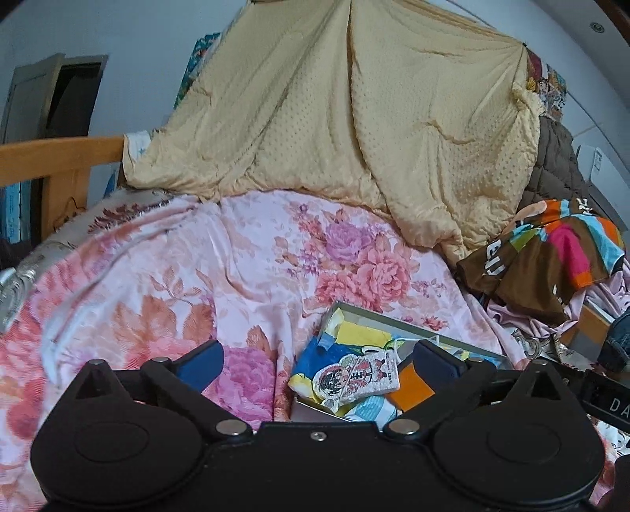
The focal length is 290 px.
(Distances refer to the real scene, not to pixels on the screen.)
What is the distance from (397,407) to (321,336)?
6.03 inches

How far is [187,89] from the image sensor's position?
93.4 cm

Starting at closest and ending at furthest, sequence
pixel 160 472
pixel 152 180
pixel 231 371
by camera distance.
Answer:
pixel 160 472, pixel 231 371, pixel 152 180

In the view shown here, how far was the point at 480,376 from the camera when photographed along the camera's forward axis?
81mm

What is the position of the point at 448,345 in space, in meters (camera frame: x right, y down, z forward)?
(0.236, 0.134, 0.487)

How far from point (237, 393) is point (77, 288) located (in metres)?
0.193

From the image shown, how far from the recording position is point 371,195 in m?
0.759

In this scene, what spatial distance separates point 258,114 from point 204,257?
24.99 inches

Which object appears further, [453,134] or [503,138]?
[453,134]

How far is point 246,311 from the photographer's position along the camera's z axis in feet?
1.335

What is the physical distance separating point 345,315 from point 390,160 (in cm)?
56.1

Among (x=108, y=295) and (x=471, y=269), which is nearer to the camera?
(x=108, y=295)

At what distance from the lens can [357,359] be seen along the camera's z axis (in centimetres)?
33.0

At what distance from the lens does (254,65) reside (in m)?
0.857

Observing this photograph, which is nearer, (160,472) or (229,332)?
(160,472)

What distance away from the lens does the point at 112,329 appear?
19.9 centimetres

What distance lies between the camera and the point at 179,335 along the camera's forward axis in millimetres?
260

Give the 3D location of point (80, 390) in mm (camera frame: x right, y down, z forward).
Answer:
(-74, 37, 63)

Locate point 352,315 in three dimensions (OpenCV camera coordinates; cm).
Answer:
(5.7, 7.6, 50.3)

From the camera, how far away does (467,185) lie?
82.8 cm

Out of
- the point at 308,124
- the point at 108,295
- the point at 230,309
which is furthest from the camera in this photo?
the point at 308,124

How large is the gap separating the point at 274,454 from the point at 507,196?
90.4 cm

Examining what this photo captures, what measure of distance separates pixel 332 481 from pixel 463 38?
1.522 meters
